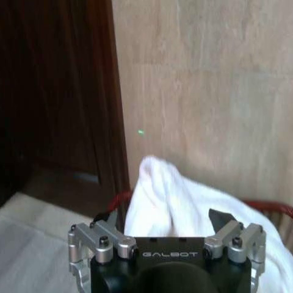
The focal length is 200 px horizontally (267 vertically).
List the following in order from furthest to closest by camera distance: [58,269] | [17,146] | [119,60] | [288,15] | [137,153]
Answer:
[17,146] > [58,269] > [137,153] > [119,60] > [288,15]

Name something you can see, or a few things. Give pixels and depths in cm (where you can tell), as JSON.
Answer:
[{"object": "towel", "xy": [167, 198]}, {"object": "wall", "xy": [231, 91], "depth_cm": 37.5}]

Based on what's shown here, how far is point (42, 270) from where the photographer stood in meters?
0.766

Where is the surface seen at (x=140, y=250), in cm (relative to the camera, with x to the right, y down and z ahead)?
(-0.4, 5.3, 13.3)

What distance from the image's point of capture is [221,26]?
341mm

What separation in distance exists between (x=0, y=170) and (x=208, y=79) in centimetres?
105.4

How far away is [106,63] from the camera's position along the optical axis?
431 millimetres

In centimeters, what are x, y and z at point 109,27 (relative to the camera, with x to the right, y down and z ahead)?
(-7.5, -18.3, 40.5)

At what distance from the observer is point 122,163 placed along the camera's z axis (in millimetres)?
544

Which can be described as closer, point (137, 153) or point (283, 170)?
point (283, 170)

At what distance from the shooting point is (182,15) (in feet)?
1.170

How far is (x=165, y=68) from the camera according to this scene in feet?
1.329

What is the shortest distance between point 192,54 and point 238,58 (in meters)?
0.085

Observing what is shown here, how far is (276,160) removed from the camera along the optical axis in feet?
1.286

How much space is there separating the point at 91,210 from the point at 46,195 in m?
0.261

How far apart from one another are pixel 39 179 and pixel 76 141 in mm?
319

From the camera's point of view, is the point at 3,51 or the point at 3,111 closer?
the point at 3,51

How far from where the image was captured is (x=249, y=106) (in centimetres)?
37.2
